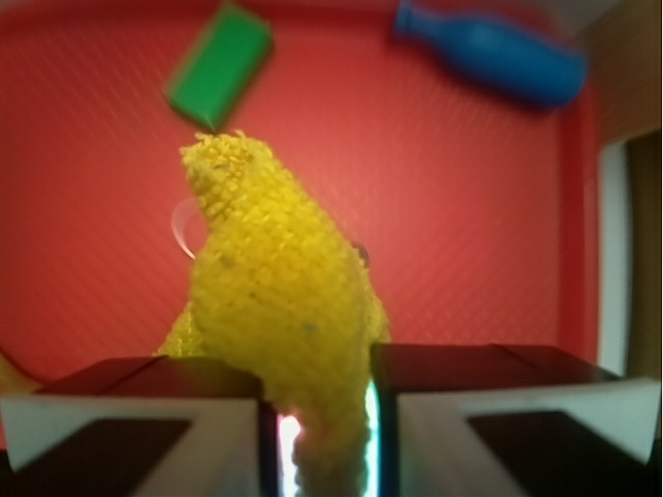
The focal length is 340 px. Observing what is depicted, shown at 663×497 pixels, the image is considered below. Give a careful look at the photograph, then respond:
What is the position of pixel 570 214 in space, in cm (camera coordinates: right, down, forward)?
(16.1, -2.4, 20.6)

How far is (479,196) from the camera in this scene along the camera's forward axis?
20.2 centimetres

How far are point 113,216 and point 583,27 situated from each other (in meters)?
0.31

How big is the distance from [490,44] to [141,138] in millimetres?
194

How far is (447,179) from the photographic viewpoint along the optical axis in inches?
7.81

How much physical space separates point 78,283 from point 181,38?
14.1cm

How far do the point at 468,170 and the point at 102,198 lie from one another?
0.20 meters

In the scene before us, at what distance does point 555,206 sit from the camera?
0.688 feet

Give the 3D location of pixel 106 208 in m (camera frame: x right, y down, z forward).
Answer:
(-0.109, -0.023, 0.173)

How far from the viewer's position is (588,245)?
19.9 cm

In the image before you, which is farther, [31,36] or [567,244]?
[567,244]

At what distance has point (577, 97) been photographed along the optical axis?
7.77 inches

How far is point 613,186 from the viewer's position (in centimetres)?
21.7

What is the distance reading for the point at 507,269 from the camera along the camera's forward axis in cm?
20.5

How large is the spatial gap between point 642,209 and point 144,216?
1.039 ft

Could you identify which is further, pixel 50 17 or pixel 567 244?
pixel 567 244

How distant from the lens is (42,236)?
0.17 m

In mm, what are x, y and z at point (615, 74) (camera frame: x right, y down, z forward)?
(183, -109, 184)

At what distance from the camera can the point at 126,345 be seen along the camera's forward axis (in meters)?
0.18

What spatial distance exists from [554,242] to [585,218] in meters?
0.02
